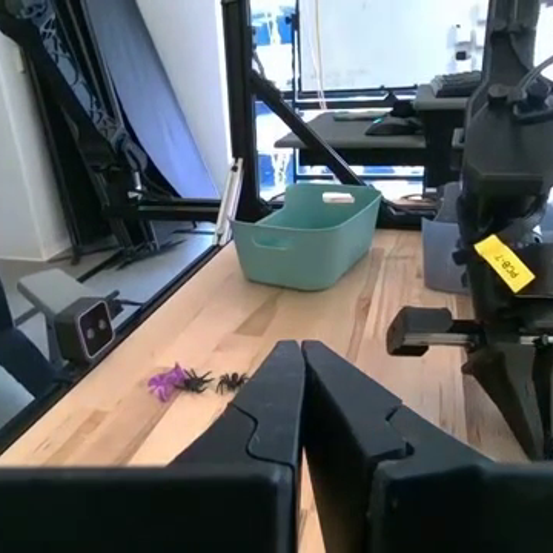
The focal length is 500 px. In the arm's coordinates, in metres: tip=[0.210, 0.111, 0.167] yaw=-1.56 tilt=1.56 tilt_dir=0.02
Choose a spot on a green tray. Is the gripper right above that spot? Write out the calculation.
Green tray: at (306, 232)
Going straight down, the gripper lands: below the picture
Error right in the picture ≈ 0.032 m
Error up in the picture ≈ 0.416 m
Picture right, in the arm's axes = (cos(yaw), sin(yaw)) = (cos(-1.56), sin(-1.56)) = (0.011, -1.000)
Picture up, in the arm's axes = (-sin(yaw), cos(yaw)) = (1.000, 0.011)
Move = error right · picture right + error up · picture up = 0.032 · (0.011, -1.000) + 0.416 · (1.000, 0.011) = (0.416, -0.027) m
Goal = tip + move = (0.210, 0.111) + (0.416, -0.027) = (0.626, 0.084) m
Distance to move = √(0.416² + (-0.027)²) = 0.417 m
Lined up (within 0.02 m)? 0.417 ≥ 0.02, so no
